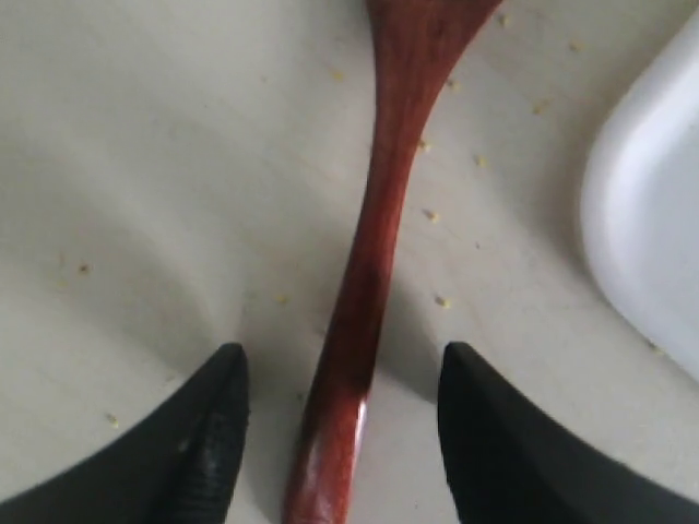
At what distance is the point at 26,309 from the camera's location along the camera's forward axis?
0.421 feet

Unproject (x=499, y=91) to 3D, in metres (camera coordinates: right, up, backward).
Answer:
(0.034, 0.033, -0.120)

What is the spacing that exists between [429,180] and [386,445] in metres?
0.065

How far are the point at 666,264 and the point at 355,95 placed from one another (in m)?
0.079

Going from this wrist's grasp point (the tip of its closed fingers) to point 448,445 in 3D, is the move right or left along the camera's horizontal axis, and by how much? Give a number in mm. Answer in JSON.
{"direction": "right", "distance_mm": 21}

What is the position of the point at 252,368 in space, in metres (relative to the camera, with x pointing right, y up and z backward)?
(-0.023, -0.031, -0.129)

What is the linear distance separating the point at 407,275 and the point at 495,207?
2.5 centimetres

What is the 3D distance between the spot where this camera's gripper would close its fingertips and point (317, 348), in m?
0.012

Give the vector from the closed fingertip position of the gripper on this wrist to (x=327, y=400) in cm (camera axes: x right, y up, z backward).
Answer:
(-0.4, -0.4, -0.1)

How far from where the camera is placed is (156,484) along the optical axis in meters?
0.067

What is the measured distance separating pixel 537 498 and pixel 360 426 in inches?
2.44

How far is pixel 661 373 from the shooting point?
127 mm

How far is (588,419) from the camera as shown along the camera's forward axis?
0.423ft

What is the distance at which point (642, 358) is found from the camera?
4.97 inches

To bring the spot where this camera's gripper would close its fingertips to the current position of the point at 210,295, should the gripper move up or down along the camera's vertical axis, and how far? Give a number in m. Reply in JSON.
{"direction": "up", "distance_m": 0.019}

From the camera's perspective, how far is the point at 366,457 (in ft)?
0.431

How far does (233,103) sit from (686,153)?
10.0 centimetres

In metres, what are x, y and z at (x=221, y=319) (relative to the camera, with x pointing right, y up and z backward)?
(-0.030, -0.019, -0.128)

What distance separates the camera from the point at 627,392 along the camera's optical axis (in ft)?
0.419

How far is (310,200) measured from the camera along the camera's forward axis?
124 millimetres

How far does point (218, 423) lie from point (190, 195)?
0.053 metres

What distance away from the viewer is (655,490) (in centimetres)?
6.8

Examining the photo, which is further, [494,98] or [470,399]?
[494,98]

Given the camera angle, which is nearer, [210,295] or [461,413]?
[461,413]

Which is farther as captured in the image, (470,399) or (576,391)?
(576,391)
